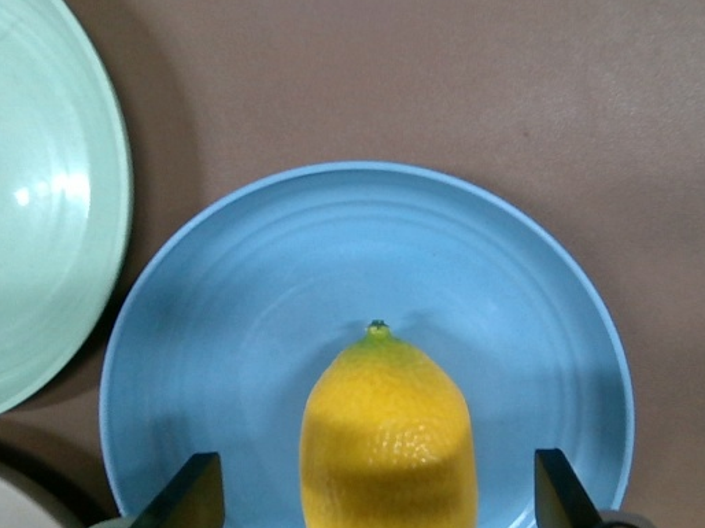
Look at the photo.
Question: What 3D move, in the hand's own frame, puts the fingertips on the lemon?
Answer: 0 centimeters to the right / 0 centimeters down / 1 centimeter back.

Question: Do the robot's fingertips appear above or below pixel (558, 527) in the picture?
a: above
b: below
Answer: a: above

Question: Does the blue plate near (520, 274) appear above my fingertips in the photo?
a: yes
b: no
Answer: a: yes

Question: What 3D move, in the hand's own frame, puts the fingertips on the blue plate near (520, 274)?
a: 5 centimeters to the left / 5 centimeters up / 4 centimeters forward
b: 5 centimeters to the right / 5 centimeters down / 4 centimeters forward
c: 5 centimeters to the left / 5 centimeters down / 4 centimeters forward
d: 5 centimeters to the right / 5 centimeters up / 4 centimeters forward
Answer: d: 5 centimeters to the right / 5 centimeters up / 4 centimeters forward

